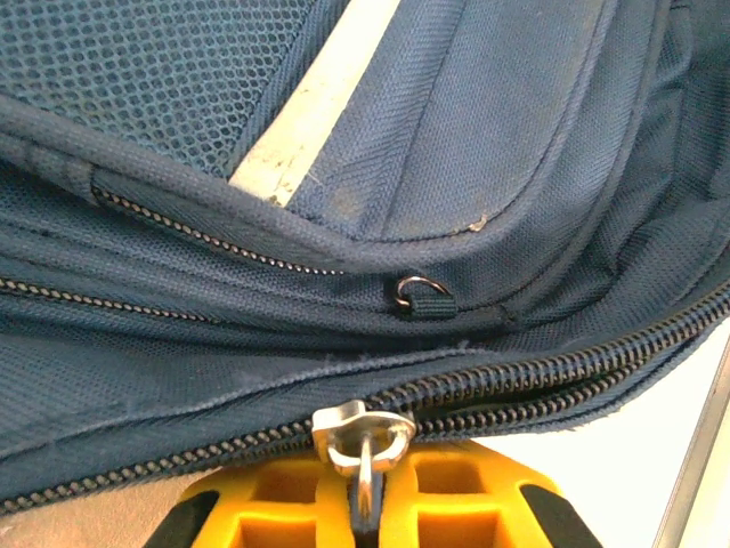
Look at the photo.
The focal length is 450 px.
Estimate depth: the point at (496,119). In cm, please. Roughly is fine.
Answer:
10 cm
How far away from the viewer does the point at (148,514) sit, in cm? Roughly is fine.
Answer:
11 cm
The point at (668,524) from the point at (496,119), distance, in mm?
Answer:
183 mm
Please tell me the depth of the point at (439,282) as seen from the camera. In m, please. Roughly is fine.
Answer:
0.10 m
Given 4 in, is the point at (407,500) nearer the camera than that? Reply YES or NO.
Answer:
YES
